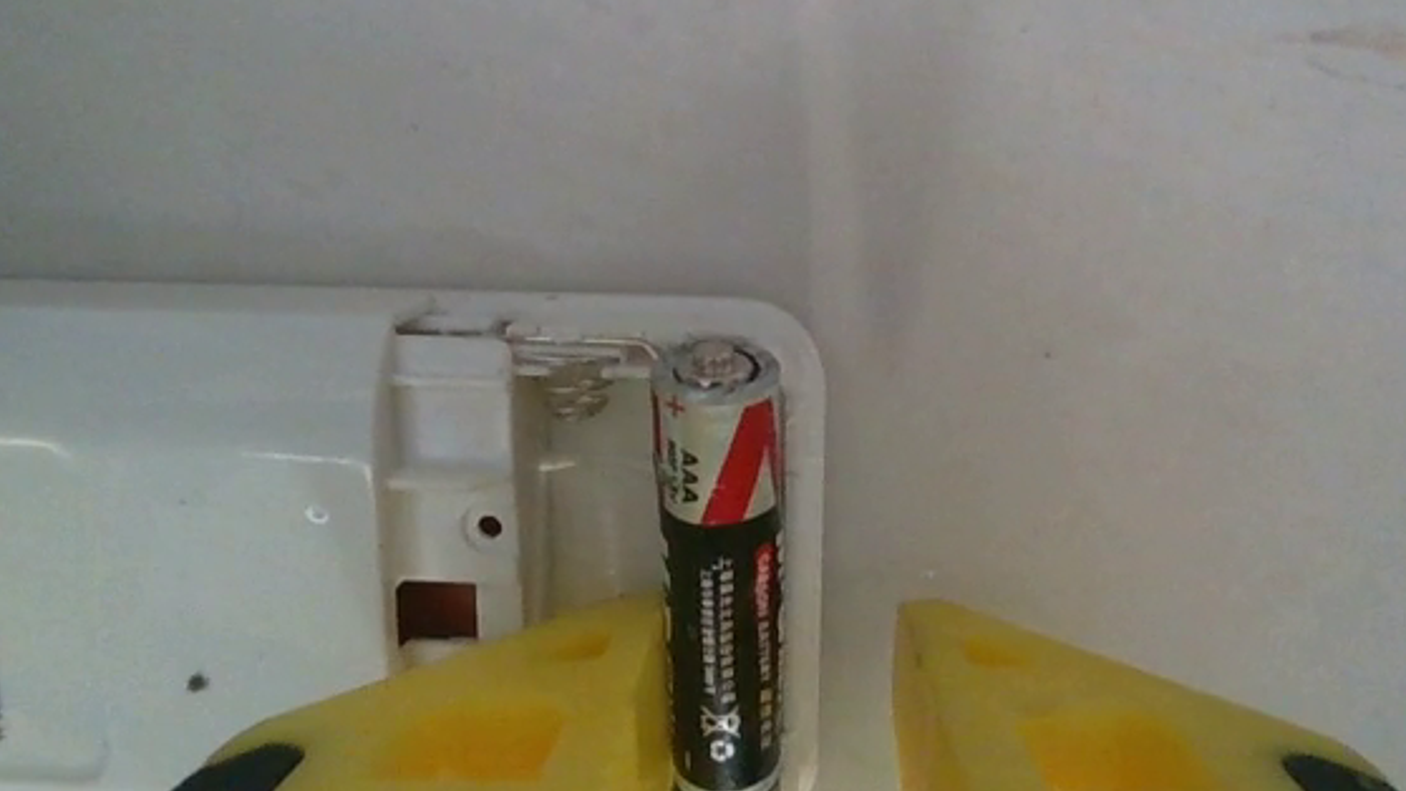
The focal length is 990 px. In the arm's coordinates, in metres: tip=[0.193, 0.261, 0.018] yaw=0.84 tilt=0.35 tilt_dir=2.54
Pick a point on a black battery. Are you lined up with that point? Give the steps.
Black battery: at (721, 570)
Spot straight below the gripper: (788, 646)
Error right in the image ≈ -0.006 m
Error up in the image ≈ 0.011 m
Image right, in the arm's axes = (cos(yaw), sin(yaw)) = (cos(0.84), sin(0.84)) = (0.667, 0.745)
Image up, in the arm's axes = (-sin(yaw), cos(yaw)) = (-0.745, 0.667)
Move = error right * image right + error up * image up = -0.006 * (0.667, 0.745) + 0.011 * (-0.745, 0.667) = (-0.012, 0.003) m
New position = tip + move = (0.193, 0.261) + (-0.012, 0.003) = (0.181, 0.264) m
Length of the move = sqrt((-0.012)^2 + 0.003^2) = 0.012 m
Lined up (within 0.02 m)? 0.012 < 0.02, so yes
